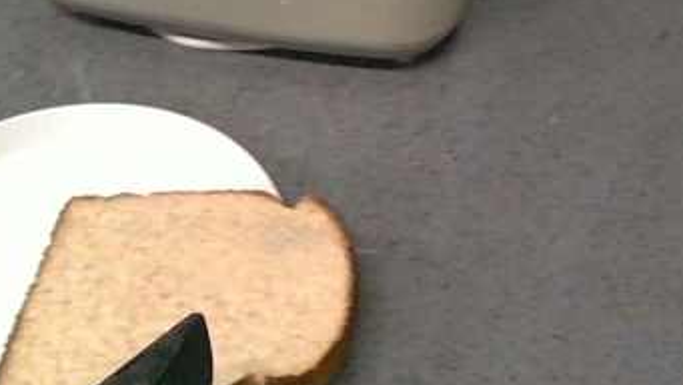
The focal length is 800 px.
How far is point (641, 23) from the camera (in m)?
0.53
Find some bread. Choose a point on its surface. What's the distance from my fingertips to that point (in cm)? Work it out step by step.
Where the fingertips would meet: pixel (520, 337), depth ≈ 10.0 cm
Bread: pixel (133, 263), depth ≈ 33.3 cm
Ahead = object depth - fingertip depth = 33.3 - 10.0 = 23.3 cm
Right of the fingertips ≈ -14.4 cm
Down from the fingertips ≈ 2.2 cm
Total distance = √(ahead² + right² + down²) = √(23.3² + (-14.4)² + 2.2²) = 27.5 cm
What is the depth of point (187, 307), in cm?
31.6
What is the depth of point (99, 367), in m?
0.30
